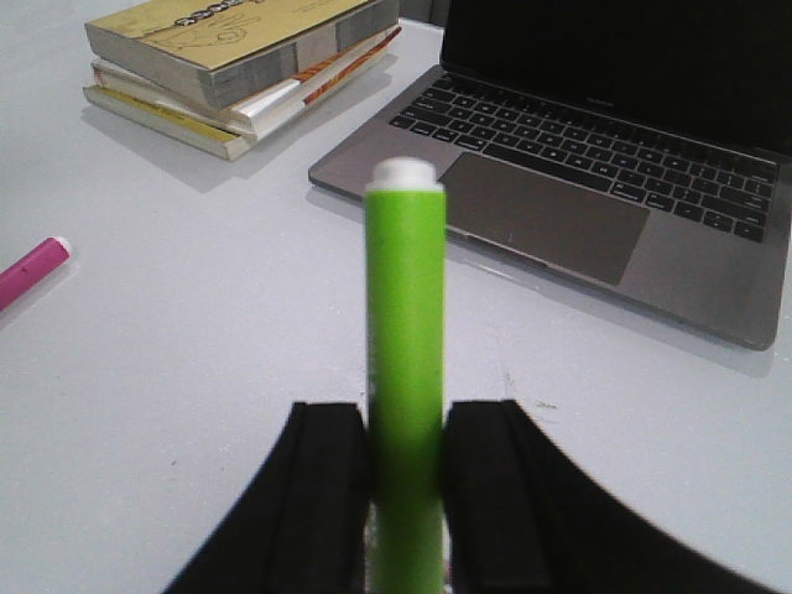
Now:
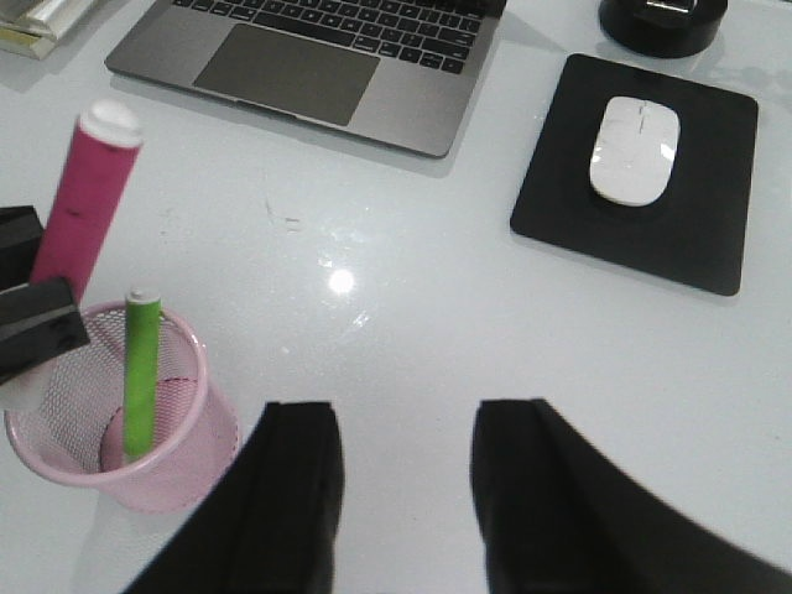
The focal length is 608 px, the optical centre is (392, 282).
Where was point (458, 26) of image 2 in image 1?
[743, 187]
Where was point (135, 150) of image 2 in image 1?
moved
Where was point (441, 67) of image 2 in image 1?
[733, 231]
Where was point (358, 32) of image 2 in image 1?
[615, 178]
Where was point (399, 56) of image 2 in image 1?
[673, 210]
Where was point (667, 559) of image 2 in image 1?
on the gripper
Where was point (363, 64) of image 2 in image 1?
[629, 215]
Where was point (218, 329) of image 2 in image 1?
hidden
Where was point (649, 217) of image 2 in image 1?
out of view
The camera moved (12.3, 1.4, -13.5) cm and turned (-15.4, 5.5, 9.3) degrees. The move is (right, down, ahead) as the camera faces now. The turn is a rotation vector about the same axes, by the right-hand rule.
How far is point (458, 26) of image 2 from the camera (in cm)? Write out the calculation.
In image 1: (743, 187)
Lens distortion: small
With the camera's turn undone = (743, 187) rotated by (15.4, -5.5, -9.3) degrees = (664, -38)
Shift in x = 664 - 458 = 206 px
Pixels from centre = 664 - 392 = 272 px
Depth = (focal length * move right - pixels from centre * move ahead) / shift = (608 * 12.3 - 272 * (-13.5)) / 206 = (7478.4 - (-3672)) / 206 = 11150.4 / 206 = 54.1 cm
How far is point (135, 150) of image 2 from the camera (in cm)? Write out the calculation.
In image 1: it moved, so can't triangulate
Depth by eye ≈ 15.6 cm
